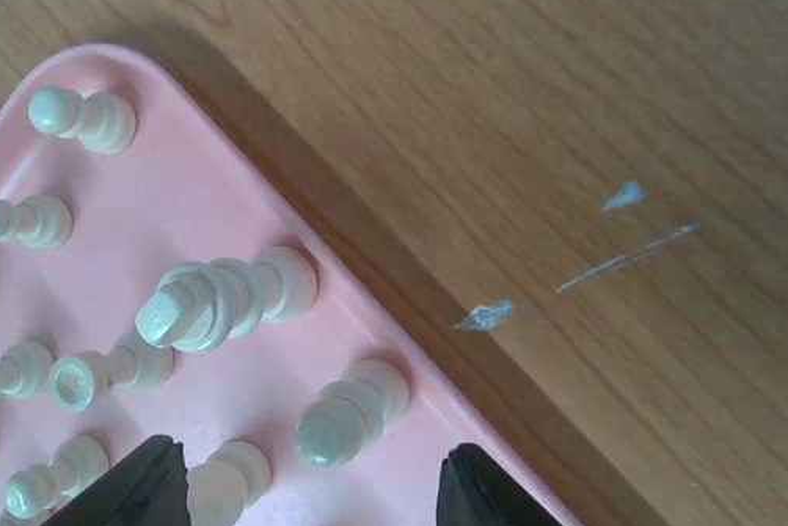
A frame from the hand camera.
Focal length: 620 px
Operator: What move do the gripper fingers need, in their own frame, to reach the plain pink rounded tray at [173, 201]? Roughly is fine.
Robot: left by 0.04m, up by 0.01m and forward by 0.08m
